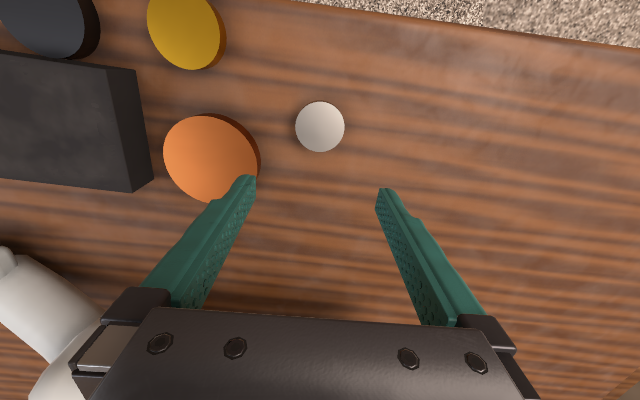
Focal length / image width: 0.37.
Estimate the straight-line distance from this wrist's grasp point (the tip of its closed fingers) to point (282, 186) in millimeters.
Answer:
176

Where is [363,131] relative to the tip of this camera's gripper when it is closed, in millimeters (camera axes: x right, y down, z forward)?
(55, -79, 137)

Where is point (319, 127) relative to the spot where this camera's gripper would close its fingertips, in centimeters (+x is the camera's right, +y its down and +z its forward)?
(0.1, -7.8, 11.7)

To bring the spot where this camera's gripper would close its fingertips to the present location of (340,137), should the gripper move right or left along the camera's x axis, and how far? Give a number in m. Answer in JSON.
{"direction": "right", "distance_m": 0.026}

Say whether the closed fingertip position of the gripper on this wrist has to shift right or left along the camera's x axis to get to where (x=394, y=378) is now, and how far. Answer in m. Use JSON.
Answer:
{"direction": "right", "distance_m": 0.017}

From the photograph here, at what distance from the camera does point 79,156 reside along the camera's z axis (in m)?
0.270

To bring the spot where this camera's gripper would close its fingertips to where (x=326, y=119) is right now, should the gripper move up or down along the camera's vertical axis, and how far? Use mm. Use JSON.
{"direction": "up", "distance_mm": 86}

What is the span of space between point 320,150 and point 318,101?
0.054 metres

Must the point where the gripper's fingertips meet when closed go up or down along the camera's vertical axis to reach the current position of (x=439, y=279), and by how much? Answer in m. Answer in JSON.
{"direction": "down", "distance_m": 0.034}

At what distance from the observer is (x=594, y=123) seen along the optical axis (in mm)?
302

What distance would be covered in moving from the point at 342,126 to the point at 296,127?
0.052m

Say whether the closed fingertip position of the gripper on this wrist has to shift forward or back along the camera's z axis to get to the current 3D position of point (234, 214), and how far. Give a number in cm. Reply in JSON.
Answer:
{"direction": "back", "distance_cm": 4.8}

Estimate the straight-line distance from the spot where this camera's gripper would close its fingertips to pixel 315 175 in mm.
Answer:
165

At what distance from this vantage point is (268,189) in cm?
33.9

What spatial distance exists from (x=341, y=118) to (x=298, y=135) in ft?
0.172

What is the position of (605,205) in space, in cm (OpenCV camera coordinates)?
(40.4, 0.8, 35.4)

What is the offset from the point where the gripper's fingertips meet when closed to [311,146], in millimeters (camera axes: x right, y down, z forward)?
(-8, -58, 126)

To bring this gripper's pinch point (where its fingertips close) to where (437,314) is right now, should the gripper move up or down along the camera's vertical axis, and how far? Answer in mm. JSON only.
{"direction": "down", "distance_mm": 43}

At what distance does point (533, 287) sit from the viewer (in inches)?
16.75

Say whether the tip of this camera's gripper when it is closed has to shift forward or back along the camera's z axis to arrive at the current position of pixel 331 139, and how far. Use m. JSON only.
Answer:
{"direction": "forward", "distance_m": 0.123}
